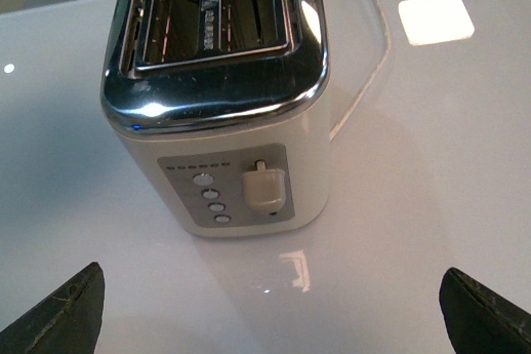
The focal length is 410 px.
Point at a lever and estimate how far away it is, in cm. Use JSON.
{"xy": [263, 187], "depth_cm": 26.4}
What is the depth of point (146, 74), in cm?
26.0
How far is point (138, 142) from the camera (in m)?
0.251
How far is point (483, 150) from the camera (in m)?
0.402
